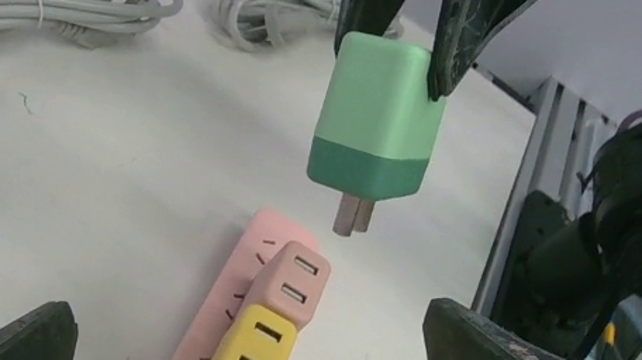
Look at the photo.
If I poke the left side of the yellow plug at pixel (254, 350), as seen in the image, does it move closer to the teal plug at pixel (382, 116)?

Yes.

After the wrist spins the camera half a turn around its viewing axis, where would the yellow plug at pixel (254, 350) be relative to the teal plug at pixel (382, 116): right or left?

Right.

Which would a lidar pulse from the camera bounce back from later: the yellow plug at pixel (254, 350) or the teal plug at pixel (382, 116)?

The yellow plug.

